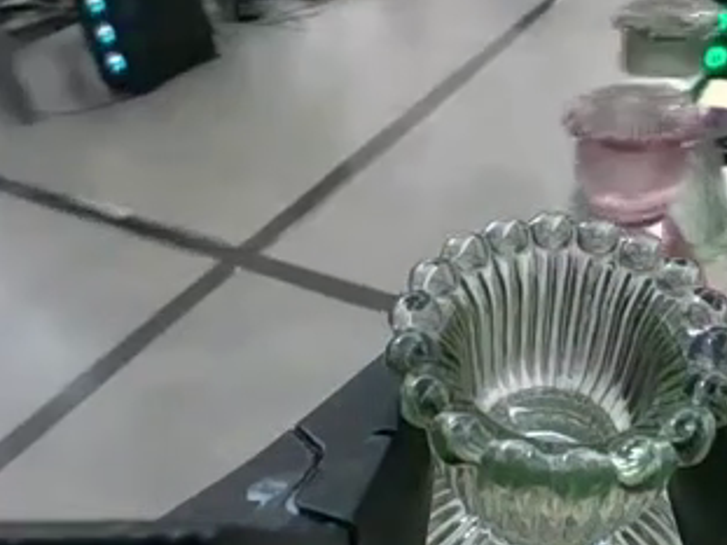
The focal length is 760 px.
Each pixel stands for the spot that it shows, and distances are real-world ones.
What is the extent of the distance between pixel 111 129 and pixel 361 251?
1511 millimetres

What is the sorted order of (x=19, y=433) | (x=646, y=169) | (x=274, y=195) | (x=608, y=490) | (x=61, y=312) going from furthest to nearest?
(x=274, y=195)
(x=61, y=312)
(x=19, y=433)
(x=646, y=169)
(x=608, y=490)

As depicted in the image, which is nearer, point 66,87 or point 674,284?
point 674,284

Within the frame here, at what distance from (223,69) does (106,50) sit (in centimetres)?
52.1

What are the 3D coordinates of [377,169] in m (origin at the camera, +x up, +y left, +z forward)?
(0.356, -0.056, 2.636)

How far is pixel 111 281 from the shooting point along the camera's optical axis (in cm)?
235.5

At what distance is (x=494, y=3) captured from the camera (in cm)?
385.9

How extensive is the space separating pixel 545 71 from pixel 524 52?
21.9 centimetres

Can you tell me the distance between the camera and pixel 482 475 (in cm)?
8.5

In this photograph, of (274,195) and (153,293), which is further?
(274,195)

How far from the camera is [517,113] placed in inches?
110.52

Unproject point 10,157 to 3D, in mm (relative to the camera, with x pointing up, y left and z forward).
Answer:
(450, 1357, 3172)

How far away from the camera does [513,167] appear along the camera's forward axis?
2.500m

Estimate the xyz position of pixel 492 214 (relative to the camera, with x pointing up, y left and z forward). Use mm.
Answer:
(180, -399, 2302)

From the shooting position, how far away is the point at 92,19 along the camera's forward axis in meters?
3.268

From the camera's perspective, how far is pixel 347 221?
240.6 cm

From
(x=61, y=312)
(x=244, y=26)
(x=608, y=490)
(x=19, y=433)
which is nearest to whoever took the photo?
(x=608, y=490)

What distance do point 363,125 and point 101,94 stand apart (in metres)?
1.335

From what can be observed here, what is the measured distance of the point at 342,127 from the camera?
9.707 feet

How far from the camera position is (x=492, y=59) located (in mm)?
3260

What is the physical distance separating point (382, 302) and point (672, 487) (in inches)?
76.81

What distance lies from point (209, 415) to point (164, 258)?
0.743 m

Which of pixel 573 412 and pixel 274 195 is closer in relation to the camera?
pixel 573 412
